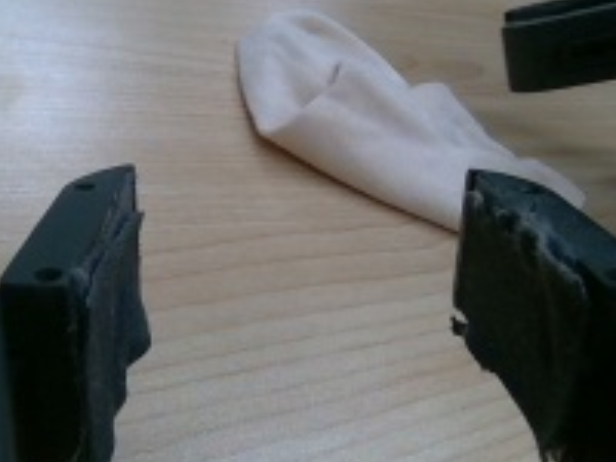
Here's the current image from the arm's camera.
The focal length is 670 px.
Question: Give me the range from the camera to pixel (540, 254). Give it in meters.
Answer: 0.084 meters

Question: Estimate the camera's range to the folded sock located at (352, 109). Give it in meters.
Answer: 0.207 meters

Question: Which is nearest the camera out of pixel (500, 81) and pixel (506, 420)?
Answer: pixel (506, 420)

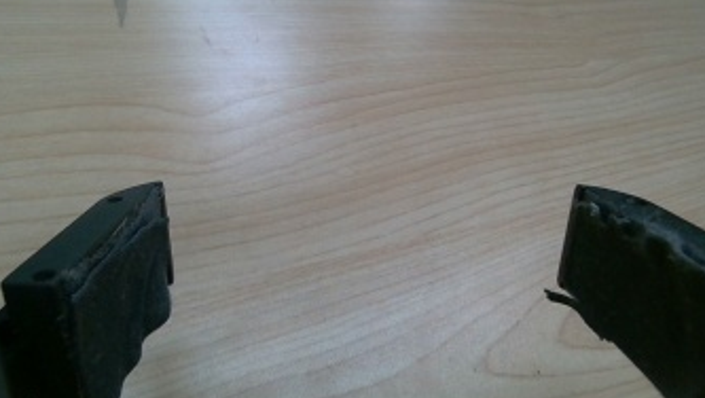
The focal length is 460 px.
Question: Give me the range from the camera to pixel (113, 41). Give it in meters.
Answer: 0.186 meters

Question: Estimate the camera's range to pixel (322, 331). Give it in meters.
Answer: 0.124 meters

Question: Which is nearest the camera out of pixel (221, 119) and pixel (612, 140)?
Answer: pixel (221, 119)

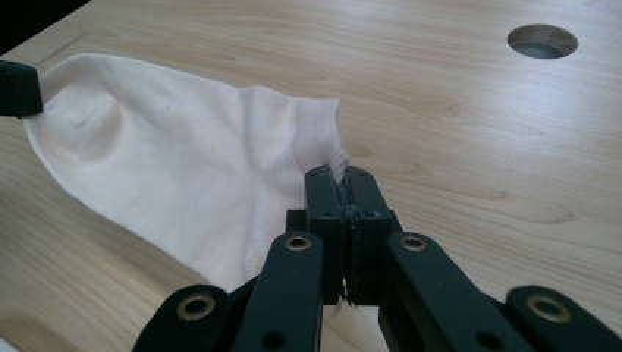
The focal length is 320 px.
Question: Give me the range from the camera to the sock located at (176, 154). Give it in meters.
Answer: 0.148 meters

Question: Estimate the camera's range to pixel (137, 43). Give it in meters.
Answer: 0.358 meters

Question: Which is nearest the camera out of pixel (166, 167) and pixel (379, 140)?
Answer: pixel (166, 167)

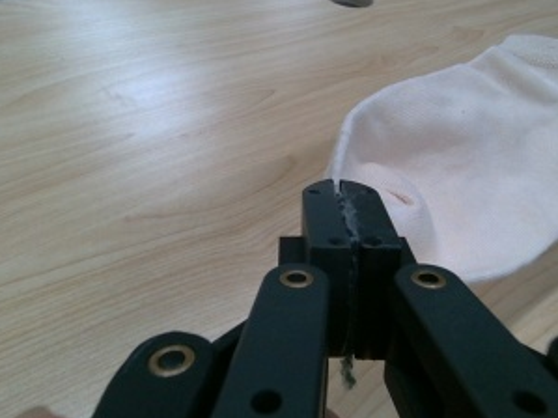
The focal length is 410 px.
Question: Give me the range from the camera to pixel (28, 8). Give it in meters.
Answer: 0.311 meters

Question: Estimate the camera's range to the sock located at (506, 161). Give it in meters.
Answer: 0.149 meters

Question: Which is nearest the camera out of pixel (534, 327) and pixel (390, 10)?
Answer: pixel (534, 327)

